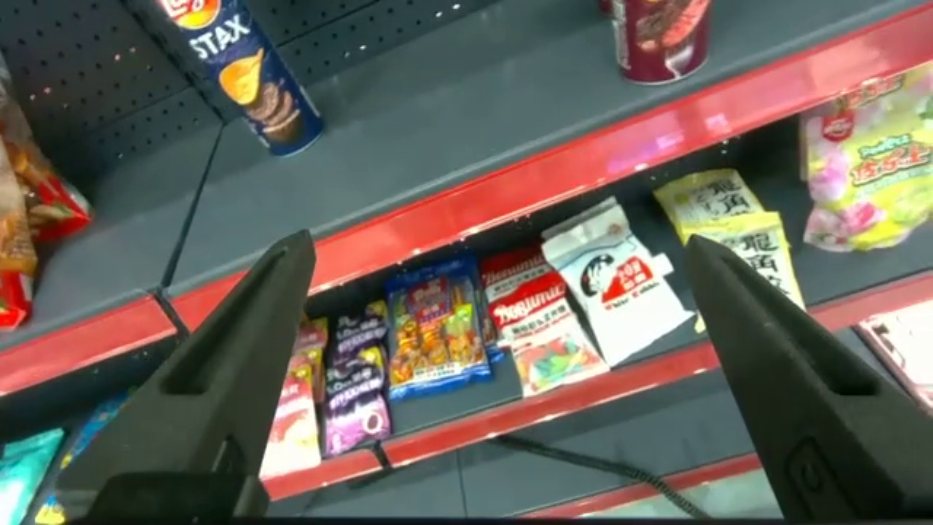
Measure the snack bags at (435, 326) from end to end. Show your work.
True size: about 16.0 cm
Edge pixels: (391, 336), (486, 316)
Size in the image = sqrt((486 - 391)^2 + (336 - 316)^2) = 97 px
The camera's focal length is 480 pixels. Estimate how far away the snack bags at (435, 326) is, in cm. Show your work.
Distance from the camera = focal length * true size / size in the image = 480 * 16.0 / 97 = 79.2 cm
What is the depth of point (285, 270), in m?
0.11
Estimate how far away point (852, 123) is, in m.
0.58
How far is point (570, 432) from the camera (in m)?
1.02
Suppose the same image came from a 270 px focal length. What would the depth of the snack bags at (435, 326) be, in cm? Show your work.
Distance from the camera = focal length * true size / size in the image = 270 * 16.0 / 97 = 44.5 cm
